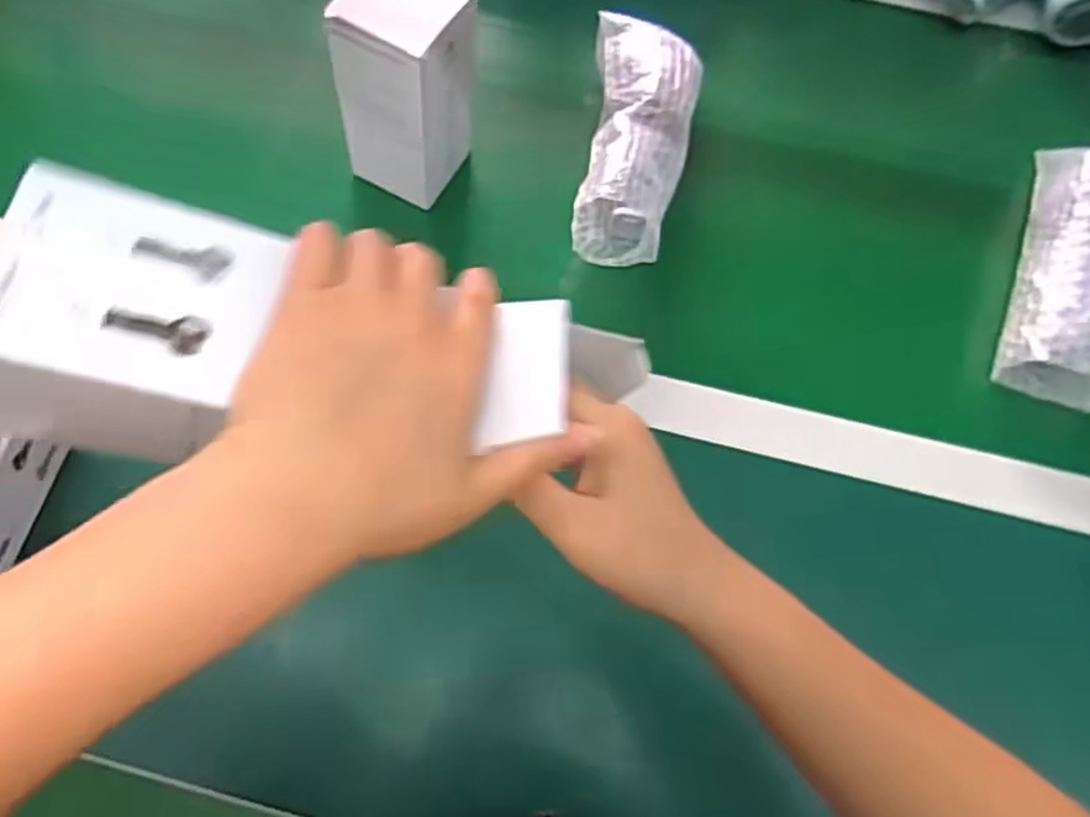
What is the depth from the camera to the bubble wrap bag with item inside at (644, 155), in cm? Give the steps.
Edges: (652, 22), (619, 268)
Real size across the line of sight ≈ 19.0 cm
Size in pixels = √((652 − 619)² + (268 − 22)²) = 248 px
Focal length ≈ 800 px
Distance = focal length × real size ÷ size in pixels = 800 × 19.0 ÷ 248 = 61.3 cm
